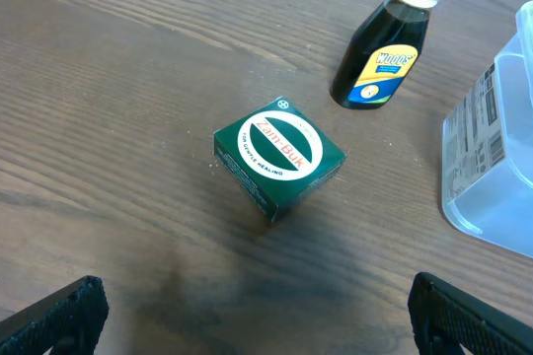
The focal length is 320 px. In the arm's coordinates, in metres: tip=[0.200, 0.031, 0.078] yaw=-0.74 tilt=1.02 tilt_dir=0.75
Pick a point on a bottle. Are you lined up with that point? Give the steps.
Bottle: at (384, 48)
Spot straight below the gripper: (224, 330)
Gap right in the image ≈ 0.098 m
Gap up in the image ≈ 0.171 m
Image right, in the arm's axes = (cos(yaw), sin(yaw)) = (cos(-0.74), sin(-0.74)) = (0.738, -0.674)
Image up, in the arm's axes = (-sin(yaw), cos(yaw)) = (0.674, 0.738)
Move = gap right × image right + gap up × image up = 0.098 × (0.738, -0.674) + 0.171 × (0.674, 0.738) = (0.188, 0.060) m
Target = tip + move = (0.200, 0.031) + (0.188, 0.060) = (0.388, 0.091) m
Distance to move = √(0.188² + 0.060²) = 0.197 m
Lined up (within 0.02 m)? 0.197 ≥ 0.02, so no
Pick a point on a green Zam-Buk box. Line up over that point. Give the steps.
Green Zam-Buk box: at (274, 151)
Spot straight below the gripper: (224, 330)
Gap right in the image ≈ 0.026 m
Gap up in the image ≈ 0.102 m
Image right, in the arm's axes = (cos(yaw), sin(yaw)) = (cos(-0.74), sin(-0.74)) = (0.738, -0.674)
Image up, in the arm's axes = (-sin(yaw), cos(yaw)) = (0.674, 0.738)
Move = gap right × image right + gap up × image up = 0.026 × (0.738, -0.674) + 0.102 × (0.674, 0.738) = (0.088, 0.058) m
Target = tip + move = (0.200, 0.031) + (0.088, 0.058) = (0.288, 0.089) m
Distance to move = √(0.088² + 0.058²) = 0.105 m
Lined up already (within 0.02 m)? 0.105 ≥ 0.02, so no
